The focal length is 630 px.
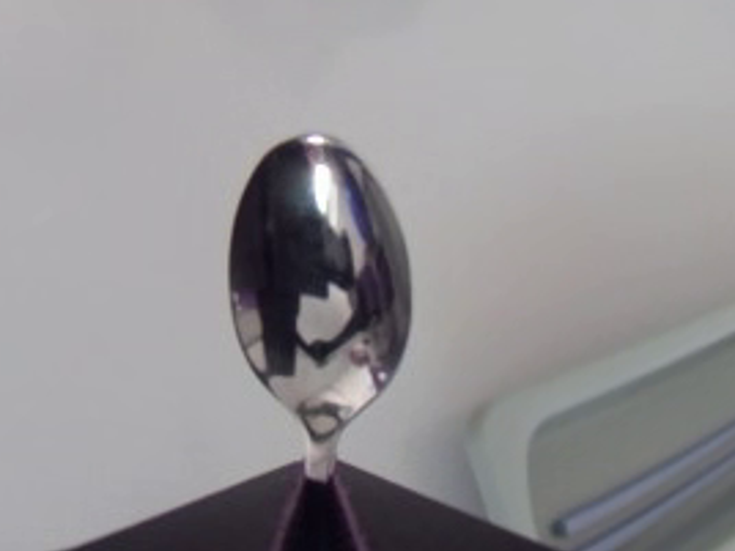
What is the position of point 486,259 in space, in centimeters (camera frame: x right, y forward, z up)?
(4.8, 24.7, 0.7)

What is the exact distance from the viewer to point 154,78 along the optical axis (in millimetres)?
231

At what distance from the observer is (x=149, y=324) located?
195 millimetres

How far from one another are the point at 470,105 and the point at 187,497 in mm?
205

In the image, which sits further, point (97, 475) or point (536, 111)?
point (536, 111)

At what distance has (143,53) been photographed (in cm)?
23.4

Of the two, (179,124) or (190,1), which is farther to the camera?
(190,1)

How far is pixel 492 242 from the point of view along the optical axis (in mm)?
251

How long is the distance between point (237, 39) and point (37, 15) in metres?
0.090

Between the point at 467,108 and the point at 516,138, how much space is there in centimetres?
2.7

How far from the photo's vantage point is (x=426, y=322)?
8.97 inches

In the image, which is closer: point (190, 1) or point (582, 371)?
point (582, 371)

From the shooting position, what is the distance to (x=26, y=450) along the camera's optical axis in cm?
16.8

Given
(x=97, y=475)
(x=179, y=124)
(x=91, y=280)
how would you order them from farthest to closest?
(x=179, y=124)
(x=91, y=280)
(x=97, y=475)

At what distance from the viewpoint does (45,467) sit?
168 millimetres

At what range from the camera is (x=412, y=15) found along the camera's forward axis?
11.44 inches

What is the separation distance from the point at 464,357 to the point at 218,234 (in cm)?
10.0

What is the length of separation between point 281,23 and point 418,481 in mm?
200

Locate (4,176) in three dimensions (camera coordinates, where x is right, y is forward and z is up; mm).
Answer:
(-131, 197, 38)

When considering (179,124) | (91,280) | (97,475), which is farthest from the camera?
(179,124)

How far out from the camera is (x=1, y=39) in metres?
0.217

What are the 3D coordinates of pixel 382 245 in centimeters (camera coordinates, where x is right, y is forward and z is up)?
(0.2, 8.9, 0.4)

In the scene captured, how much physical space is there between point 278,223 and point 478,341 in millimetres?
158
